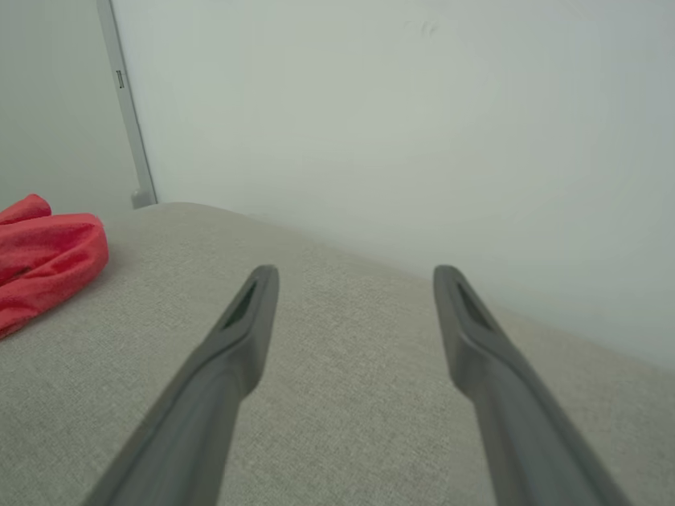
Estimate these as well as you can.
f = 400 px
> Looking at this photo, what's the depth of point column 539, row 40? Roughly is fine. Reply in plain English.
That's 16 inches.
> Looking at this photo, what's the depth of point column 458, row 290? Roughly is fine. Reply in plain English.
That's 4 inches.
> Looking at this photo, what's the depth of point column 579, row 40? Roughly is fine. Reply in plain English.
That's 15 inches.
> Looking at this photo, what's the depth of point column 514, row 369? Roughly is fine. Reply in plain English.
That's 3 inches.
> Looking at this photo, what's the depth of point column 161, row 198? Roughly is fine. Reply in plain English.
That's 40 inches.
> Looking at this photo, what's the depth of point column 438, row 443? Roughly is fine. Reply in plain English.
That's 10 inches.
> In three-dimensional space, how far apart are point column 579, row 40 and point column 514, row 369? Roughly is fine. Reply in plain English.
~18 inches
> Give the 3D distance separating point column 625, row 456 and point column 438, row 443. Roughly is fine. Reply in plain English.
Close to 5 inches.
